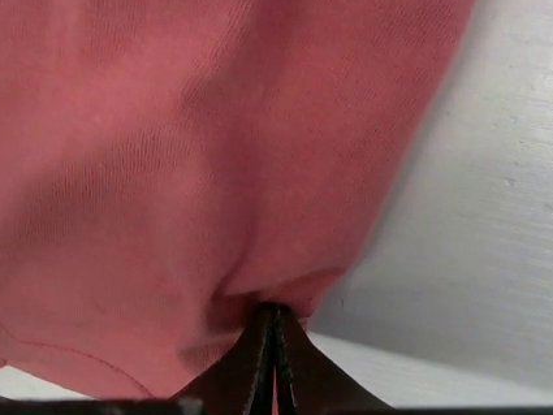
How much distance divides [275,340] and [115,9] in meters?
0.079

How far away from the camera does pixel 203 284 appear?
5.18 inches

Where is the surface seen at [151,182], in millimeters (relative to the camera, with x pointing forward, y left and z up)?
(123, 30, 6)

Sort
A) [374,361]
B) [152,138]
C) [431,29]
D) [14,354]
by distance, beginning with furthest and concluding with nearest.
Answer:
1. [14,354]
2. [374,361]
3. [152,138]
4. [431,29]

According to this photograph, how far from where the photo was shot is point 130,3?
10.7 cm

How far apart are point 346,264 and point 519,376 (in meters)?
0.058

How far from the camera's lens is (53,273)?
0.500ft

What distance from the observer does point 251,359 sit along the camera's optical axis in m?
0.100

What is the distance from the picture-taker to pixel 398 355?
14.3 cm

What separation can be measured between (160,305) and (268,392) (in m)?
0.072

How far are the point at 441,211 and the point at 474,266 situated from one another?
0.017 metres

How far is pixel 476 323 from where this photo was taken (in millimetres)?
130

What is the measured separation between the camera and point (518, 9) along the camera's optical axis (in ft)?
0.307

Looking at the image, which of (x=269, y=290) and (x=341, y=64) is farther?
(x=269, y=290)

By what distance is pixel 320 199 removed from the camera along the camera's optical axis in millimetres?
118

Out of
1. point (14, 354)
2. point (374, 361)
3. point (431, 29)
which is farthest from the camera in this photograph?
point (14, 354)

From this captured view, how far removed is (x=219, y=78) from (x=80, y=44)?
0.035 m

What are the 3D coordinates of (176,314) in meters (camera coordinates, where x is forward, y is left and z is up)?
(0.148, 0.029, -0.031)

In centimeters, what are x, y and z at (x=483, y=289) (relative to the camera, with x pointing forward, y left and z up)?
(12.4, -5.1, -2.0)

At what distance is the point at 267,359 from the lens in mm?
105

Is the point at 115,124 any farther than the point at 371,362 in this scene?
No

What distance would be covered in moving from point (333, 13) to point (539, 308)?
3.33 inches

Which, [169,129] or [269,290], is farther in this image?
[269,290]
